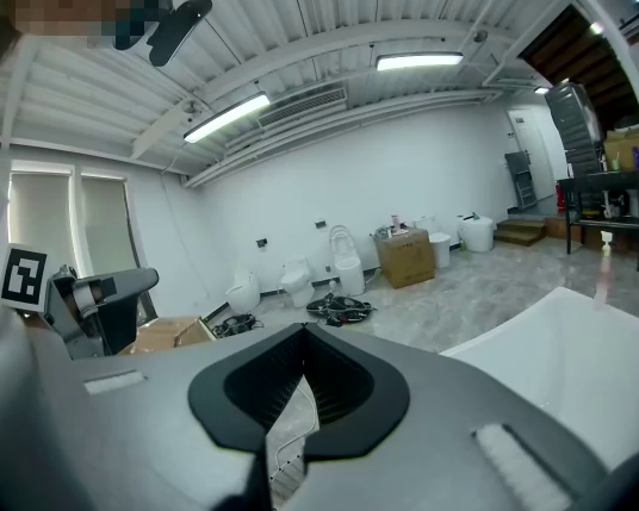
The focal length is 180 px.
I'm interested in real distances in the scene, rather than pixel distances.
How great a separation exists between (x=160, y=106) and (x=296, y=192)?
2.278 m

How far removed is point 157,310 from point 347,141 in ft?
12.493

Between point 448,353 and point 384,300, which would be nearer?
point 448,353

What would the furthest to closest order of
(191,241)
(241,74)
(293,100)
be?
(191,241)
(293,100)
(241,74)

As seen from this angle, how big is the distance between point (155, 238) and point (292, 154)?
2.560 m

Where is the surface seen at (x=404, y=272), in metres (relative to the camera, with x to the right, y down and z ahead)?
(1.074, 0.223, 2.185)

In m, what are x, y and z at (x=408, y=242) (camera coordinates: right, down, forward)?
(1.090, -0.145, 2.100)

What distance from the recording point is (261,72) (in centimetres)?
114.2

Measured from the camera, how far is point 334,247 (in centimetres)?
275.6

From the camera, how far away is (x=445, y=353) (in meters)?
0.509

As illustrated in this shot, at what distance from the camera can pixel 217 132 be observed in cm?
209.7

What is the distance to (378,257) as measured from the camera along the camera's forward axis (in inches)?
114.55

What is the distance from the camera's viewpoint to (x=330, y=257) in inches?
120.33

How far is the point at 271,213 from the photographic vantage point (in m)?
3.005

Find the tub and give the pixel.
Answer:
(594, 356)

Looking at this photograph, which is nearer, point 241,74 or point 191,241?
point 241,74

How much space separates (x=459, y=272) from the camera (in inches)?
80.56

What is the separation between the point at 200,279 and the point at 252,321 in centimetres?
133.0
